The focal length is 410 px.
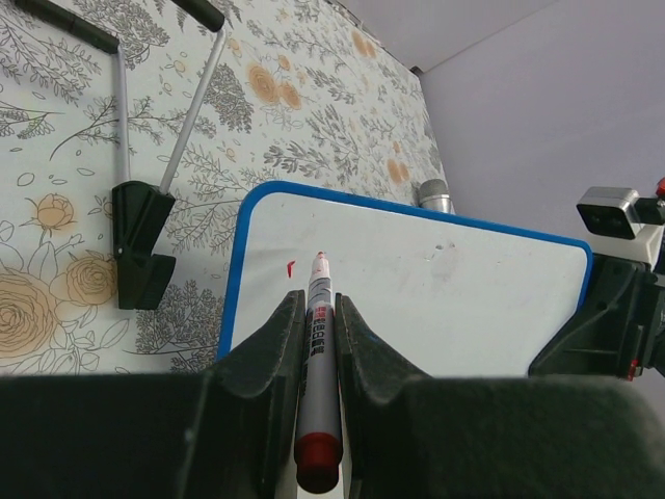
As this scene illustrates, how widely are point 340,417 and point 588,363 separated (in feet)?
1.09

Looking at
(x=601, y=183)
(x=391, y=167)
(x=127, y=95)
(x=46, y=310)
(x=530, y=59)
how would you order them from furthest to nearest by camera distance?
(x=530, y=59), (x=601, y=183), (x=391, y=167), (x=127, y=95), (x=46, y=310)

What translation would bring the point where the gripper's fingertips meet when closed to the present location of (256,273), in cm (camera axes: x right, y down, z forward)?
(-3.4, -0.7, 6.0)

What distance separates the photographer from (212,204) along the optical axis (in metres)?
0.29

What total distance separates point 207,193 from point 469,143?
664 millimetres

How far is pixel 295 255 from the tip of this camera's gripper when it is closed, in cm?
7.0

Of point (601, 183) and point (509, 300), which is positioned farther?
point (601, 183)

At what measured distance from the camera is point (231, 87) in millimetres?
342

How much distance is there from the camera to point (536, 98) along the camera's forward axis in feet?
2.43

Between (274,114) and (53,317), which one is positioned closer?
(53,317)

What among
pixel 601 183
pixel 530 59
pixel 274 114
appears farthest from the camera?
pixel 530 59

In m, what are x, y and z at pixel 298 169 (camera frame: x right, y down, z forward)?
(-0.025, -0.080, 0.394)

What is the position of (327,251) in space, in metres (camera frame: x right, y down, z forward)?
(0.002, -0.001, 0.224)

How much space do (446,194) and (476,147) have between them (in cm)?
25.8

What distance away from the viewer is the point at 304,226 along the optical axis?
0.706ft

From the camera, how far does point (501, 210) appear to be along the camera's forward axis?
78.5cm

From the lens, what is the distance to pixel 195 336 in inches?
10.08

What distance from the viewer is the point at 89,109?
23.6 centimetres

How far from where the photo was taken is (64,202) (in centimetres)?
21.2

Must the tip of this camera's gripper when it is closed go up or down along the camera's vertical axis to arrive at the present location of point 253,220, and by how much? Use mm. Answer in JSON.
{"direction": "up", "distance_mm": 34}

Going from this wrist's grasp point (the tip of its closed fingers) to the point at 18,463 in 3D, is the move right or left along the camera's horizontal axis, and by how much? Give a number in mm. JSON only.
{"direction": "left", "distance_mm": 21}

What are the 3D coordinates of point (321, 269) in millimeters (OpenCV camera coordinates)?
(-1, 7, 180)

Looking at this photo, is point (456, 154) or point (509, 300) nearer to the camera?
point (509, 300)

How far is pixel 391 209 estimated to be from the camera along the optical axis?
23.6 centimetres

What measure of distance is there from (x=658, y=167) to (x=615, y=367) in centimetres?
49.1

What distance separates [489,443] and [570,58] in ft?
2.86

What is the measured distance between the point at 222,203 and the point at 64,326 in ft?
0.45
